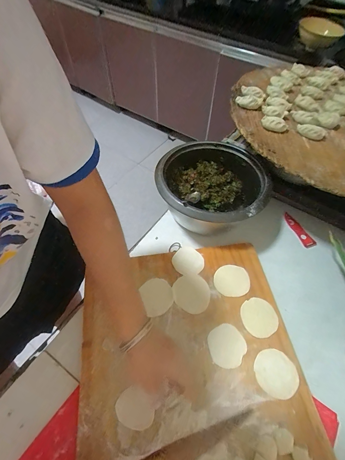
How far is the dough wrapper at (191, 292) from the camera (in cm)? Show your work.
Endpoints: (191, 275), (191, 314)
Actual span ~ 7.8 cm
Span in the image = 314 - 275 = 39 px
Focal length ~ 240 px
Depth = focal length * actual span / span in the image = 240 * 7.8 / 39 = 48.0 cm
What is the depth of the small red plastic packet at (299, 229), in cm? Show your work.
Endpoints: (283, 214), (313, 246)
Actual span ~ 10.9 cm
Span in the image = sqrt((313 - 283)**2 + (246 - 214)**2) = 44 px
Depth = focal length * actual span / span in the image = 240 * 10.9 / 44 = 59.5 cm
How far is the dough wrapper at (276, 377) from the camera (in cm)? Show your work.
Endpoints: (276, 349), (276, 399)
Actual span ~ 8.4 cm
Span in the image = 399 - 349 = 50 px
Depth = focal length * actual span / span in the image = 240 * 8.4 / 50 = 40.3 cm
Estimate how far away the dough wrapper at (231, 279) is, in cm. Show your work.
Endpoints: (213, 281), (250, 281)
Actual span ~ 7.6 cm
Span in the image = 250 - 213 = 37 px
Depth = focal length * actual span / span in the image = 240 * 7.6 / 37 = 49.3 cm
